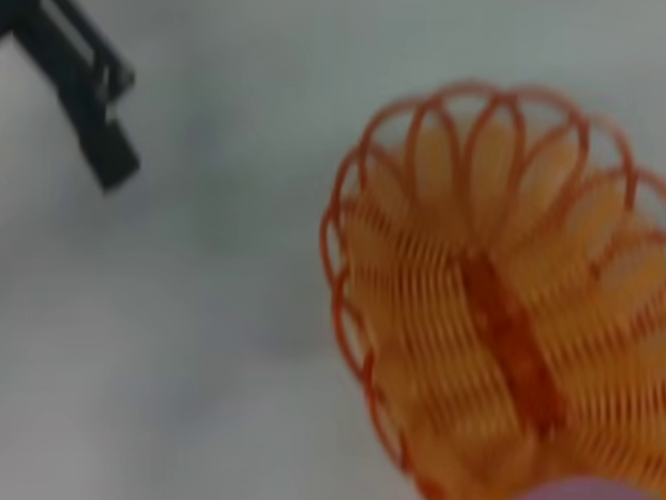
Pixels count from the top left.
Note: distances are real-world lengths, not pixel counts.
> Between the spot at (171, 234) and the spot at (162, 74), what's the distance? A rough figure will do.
8cm
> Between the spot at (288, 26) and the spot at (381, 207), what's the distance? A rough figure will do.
12cm
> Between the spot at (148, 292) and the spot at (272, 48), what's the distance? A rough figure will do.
13cm
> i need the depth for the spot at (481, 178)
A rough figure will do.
35cm
